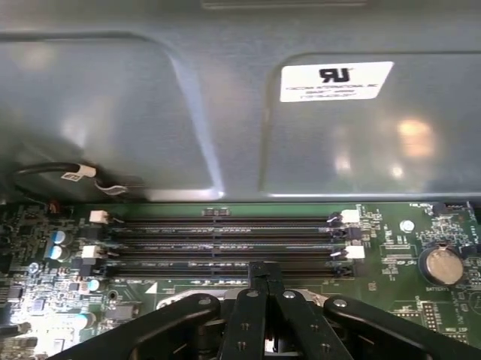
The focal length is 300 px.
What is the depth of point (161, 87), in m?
0.093
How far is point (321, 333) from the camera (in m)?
0.085
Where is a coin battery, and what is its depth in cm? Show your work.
Position in the image: (439, 264)
Edge pixels: (427, 279), (455, 251)
Size in the image = sqrt((455 - 427)^2 + (279 - 251)^2) = 40 px
Actual size ≈ 2.4 cm
Depth = focal length * actual size / size in the image = 300 * 2.4 / 40 = 18.0 cm
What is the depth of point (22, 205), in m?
0.193
